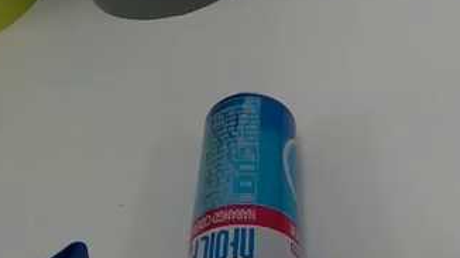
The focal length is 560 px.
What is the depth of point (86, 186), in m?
0.342
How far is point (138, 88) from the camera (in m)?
0.408
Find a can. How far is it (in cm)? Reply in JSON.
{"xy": [246, 233], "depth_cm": 23.9}
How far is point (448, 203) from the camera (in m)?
0.298
